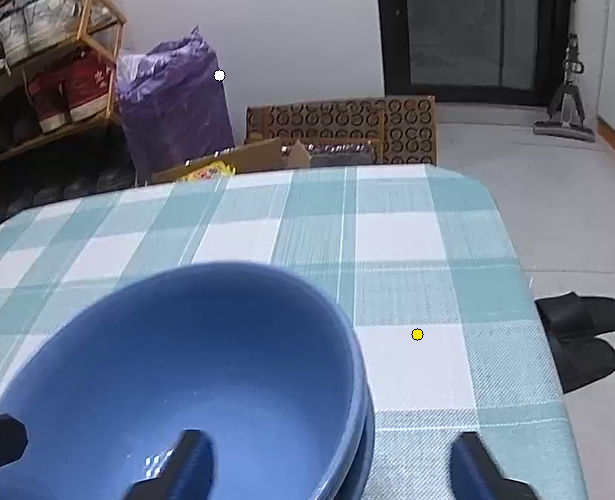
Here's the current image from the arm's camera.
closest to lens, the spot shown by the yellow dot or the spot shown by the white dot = the spot shown by the yellow dot
